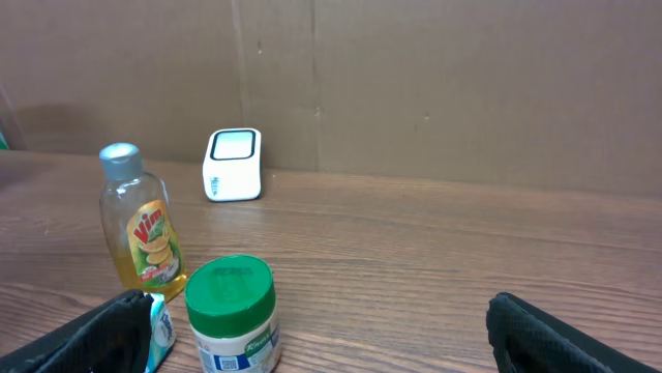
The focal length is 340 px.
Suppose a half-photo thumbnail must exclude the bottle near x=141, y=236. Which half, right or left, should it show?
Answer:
Right.
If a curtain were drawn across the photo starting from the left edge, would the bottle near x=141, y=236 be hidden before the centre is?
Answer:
Yes.
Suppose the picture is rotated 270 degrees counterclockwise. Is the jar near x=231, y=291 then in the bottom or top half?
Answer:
Top.
